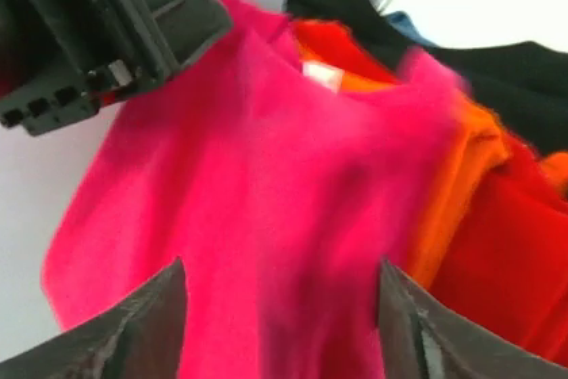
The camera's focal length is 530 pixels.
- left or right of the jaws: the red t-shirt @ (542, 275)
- Right, that's it.
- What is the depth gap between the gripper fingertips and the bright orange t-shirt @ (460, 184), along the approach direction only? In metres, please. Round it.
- Still 0.04 m.
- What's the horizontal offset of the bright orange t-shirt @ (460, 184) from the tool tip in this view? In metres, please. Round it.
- 0.06 m right, roughly.
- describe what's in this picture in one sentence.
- a close-up from a gripper's camera shows a bright pink piece of fabric in front of a pile of red, orange and black clothes on a pale surface.
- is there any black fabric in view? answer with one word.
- yes
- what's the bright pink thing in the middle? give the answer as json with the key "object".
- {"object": "piece of fabric"}
